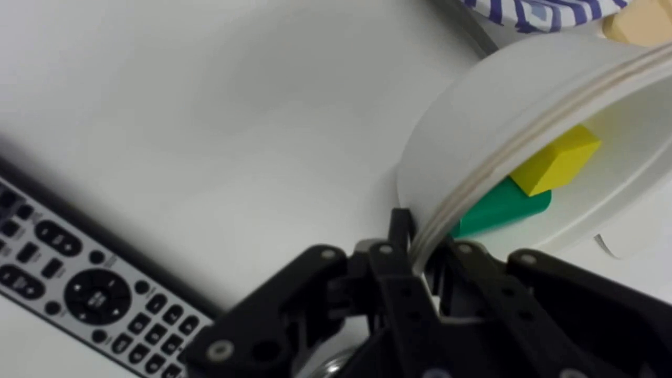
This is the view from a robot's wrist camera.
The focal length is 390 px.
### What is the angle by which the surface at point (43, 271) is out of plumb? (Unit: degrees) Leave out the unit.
89

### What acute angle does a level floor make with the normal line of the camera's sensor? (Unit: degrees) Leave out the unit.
75

